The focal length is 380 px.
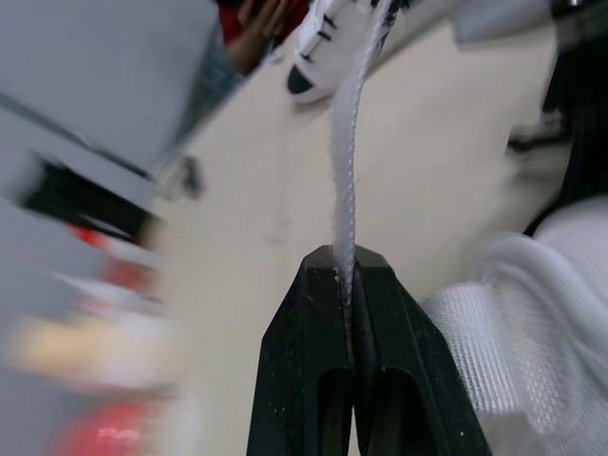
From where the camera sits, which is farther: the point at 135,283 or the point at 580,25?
the point at 135,283

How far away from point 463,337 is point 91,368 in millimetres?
401

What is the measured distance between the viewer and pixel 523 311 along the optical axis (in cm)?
8.7

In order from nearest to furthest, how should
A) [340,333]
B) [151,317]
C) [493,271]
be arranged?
1. [340,333]
2. [493,271]
3. [151,317]

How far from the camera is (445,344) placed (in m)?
0.065

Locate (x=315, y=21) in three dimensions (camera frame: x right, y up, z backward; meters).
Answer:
(0.011, 0.198, -0.353)

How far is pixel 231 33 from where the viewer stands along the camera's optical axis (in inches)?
36.36

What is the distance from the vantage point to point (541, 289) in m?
0.086

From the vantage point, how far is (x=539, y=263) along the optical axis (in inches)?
3.45

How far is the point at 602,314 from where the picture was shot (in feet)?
0.255

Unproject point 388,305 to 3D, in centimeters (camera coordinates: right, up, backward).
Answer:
(1.5, -1.4, -6.8)

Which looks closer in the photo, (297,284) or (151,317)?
(297,284)

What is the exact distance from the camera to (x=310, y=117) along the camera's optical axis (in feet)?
1.324

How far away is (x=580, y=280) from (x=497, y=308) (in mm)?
19

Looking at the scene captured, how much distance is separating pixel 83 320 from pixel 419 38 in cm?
43.1

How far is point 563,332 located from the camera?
0.081m

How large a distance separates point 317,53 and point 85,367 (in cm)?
38.7

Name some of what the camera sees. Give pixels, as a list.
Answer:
- white strap (346,142)
